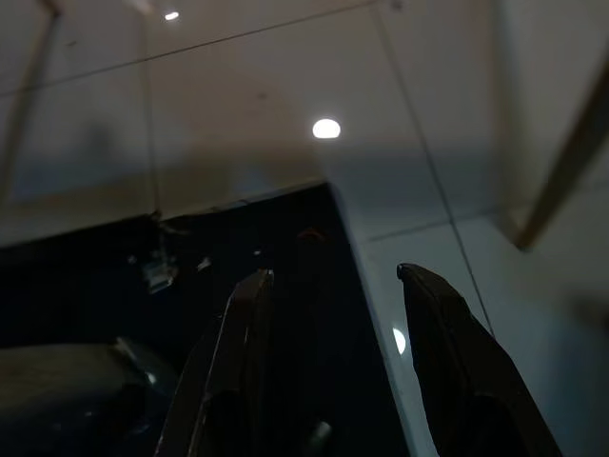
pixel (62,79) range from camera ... 35.9 in
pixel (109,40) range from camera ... 36.3 in
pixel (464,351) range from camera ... 2.9 in
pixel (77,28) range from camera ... 37.1 in
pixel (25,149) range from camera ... 34.8 in
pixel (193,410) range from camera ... 2.6 in
